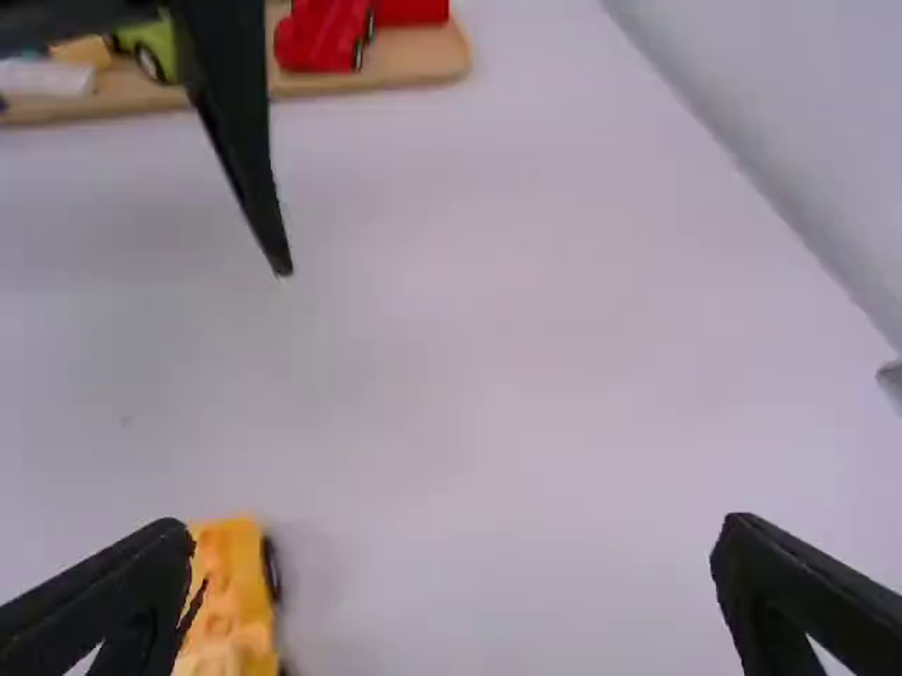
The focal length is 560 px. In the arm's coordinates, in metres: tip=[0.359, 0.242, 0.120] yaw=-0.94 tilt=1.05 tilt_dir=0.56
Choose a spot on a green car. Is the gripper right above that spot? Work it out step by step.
Green car: at (148, 42)
Spot straight below the gripper: (410, 643)
Gap right in the picture ≈ -0.192 m
Gap up in the picture ≈ 0.349 m
Picture right, in the arm's axes = (cos(yaw), sin(yaw)) = (cos(-0.94), sin(-0.94)) = (0.590, -0.808)
Picture up, in the arm's axes = (-sin(yaw), cos(yaw)) = (0.808, 0.590)
Move = gap right × picture right + gap up × picture up = -0.192 × (0.590, -0.808) + 0.349 × (0.808, 0.590) = (0.169, 0.361) m
New position = tip + move = (0.359, 0.242) + (0.169, 0.361) = (0.528, 0.603) m
Distance to move = √(0.169² + 0.361²) = 0.399 m
Lined up (within 0.02 m)? 0.399 ≥ 0.02, so no
